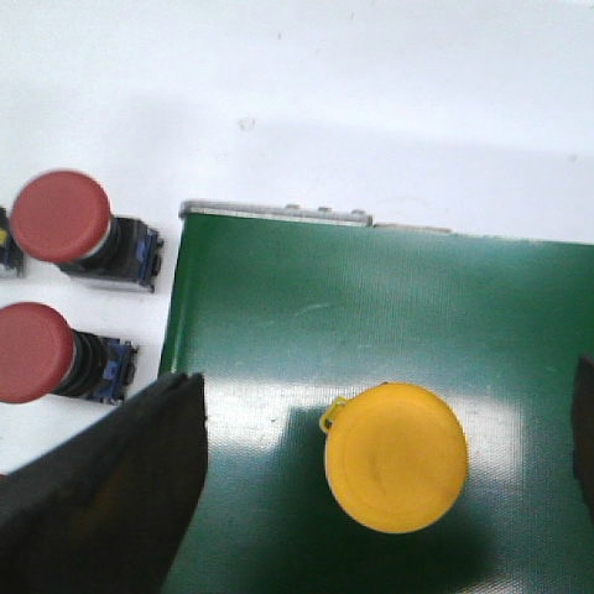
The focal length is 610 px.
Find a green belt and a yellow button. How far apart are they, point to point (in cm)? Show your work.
Green belt: at (547, 321), depth ~ 24.1 cm
Yellow button: at (394, 458), depth ~ 14.2 cm
Gap in the image plane ~ 6.6 cm
Depth gap = 24.1 - 14.2 = 9.9 cm
Straight-line distance = sqrt(gap in the image plane**2 + depth gap**2) = sqrt(6.6**2 + 9.9**2) = 11.9 cm
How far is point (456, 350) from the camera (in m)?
0.238
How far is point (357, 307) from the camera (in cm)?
24.0
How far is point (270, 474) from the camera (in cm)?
22.4
